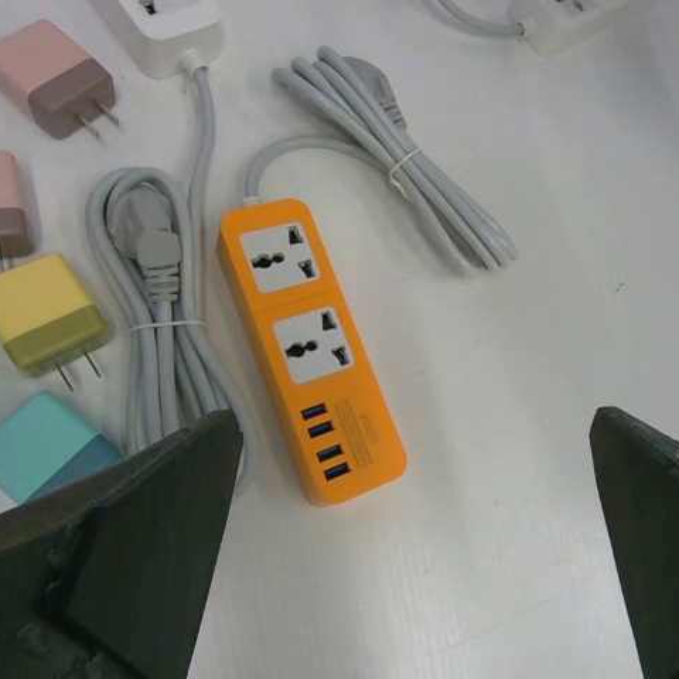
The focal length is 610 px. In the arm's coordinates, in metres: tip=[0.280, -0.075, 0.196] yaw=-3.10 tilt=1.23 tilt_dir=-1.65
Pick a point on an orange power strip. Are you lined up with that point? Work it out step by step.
Orange power strip: pixel (327, 399)
Where the gripper would land, going straight down: (312, 482)
Error right in the image ≈ 0.005 m
Error up in the image ≈ 0.041 m
Image right, in the arm's axes = (cos(yaw), sin(yaw)) = (cos(-3.10), sin(-3.10)) = (-0.999, -0.042)
Image up, in the arm's axes = (-sin(yaw), cos(yaw)) = (0.042, -0.999)
Move = error right · image right + error up · image up = 0.005 · (-0.999, -0.042) + 0.041 · (0.042, -0.999) = (-0.003, -0.041) m
New position = tip + move = (0.280, -0.075) + (-0.003, -0.041) = (0.277, -0.116) m
Length of the move = √((-0.003)² + (-0.041)²) = 0.041 m
Lined up (within 0.02 m)? 0.041 ≥ 0.02, so no
